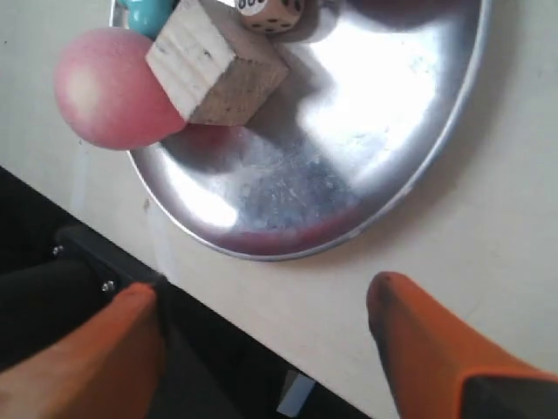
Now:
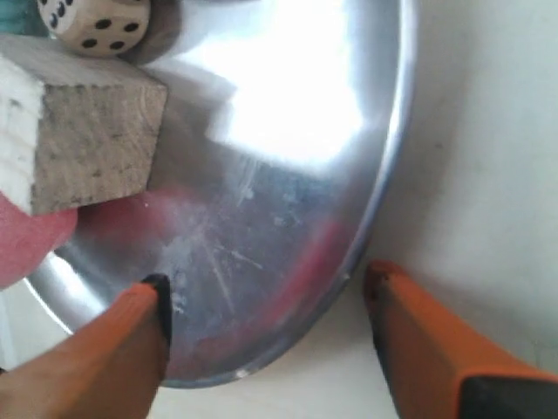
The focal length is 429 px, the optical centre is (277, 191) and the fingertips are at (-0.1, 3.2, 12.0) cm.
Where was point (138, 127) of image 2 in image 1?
[262, 89]
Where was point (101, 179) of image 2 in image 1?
[228, 112]
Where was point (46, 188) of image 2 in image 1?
[202, 110]
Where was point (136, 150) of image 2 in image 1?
[253, 101]
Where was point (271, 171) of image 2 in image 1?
[335, 154]
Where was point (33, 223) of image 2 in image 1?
[167, 121]
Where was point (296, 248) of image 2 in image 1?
[332, 204]
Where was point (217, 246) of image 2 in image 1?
[280, 182]
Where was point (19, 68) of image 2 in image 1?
[222, 37]
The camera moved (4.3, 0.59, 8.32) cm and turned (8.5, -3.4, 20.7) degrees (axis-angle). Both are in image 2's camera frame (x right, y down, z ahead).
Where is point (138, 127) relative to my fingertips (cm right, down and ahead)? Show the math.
Match in image 1: (262, 89)
Lens distortion: small
With the camera's turn undone = (262, 89) rotated by (-8.5, 3.4, -20.7) degrees = (264, 160)
Disparity in x = 264 − 138 = 126 px
Pixels from centre = 264 − 277 = -13 px
Depth = (focal length × move right − pixels from centre × move ahead) ÷ disparity = (429 × 4.3 − (-13) × 8.32) ÷ 126 = (1844.7 − (-108.16)) ÷ 126 = 1952.86 ÷ 126 = 15.5 cm
Right of the camera = (x − centre x) × depth ÷ focal length = (138 − 277) × 15.5 ÷ 429 = -5.0 cm
Down from the camera = (y − centre y) × depth ÷ focal length = (127 − 191) × 15.5 ÷ 429 = -2.3 cm
From the fingertips = (right, down, depth) − fingertips = (-5.0, -2.3, 15.5) − (-0.1, 3.2, 12.0) = (-4.9, -5.5, 3.5) cm
Between the fingers? no
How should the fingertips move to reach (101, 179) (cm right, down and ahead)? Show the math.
Match in image 1: (228, 112)
Lens distortion: small
With the camera's turn undone = (228, 112) rotated by (-8.5, 3.4, -20.7) degrees = (241, 193)
Disparity in x = 241 − 101 = 140 px
Pixels from centre = 241 − 277 = -36 px
Depth = (focal length × move right − pixels from centre × move ahead) ÷ disparity = (429 × 4.3 − (-36) × 8.32) ÷ 140 = (1844.7 − (-299.52)) ÷ 140 = 2144.22 ÷ 140 = 15.3 cm
Right of the camera = (x − centre x) × depth ÷ focal length = (101 − 277) × 15.3 ÷ 429 = -6.3 cm
Down from the camera = (y − centre y) × depth ÷ focal length = (179 − 191) × 15.3 ÷ 429 = -0.4 cm
From the fingertips = (right, down, depth) − fingertips = (-6.3, -0.4, 15.3) − (-0.1, 3.2, 12.0) = (-6.2, -3.6, 3.3) cm
Between the fingers? no
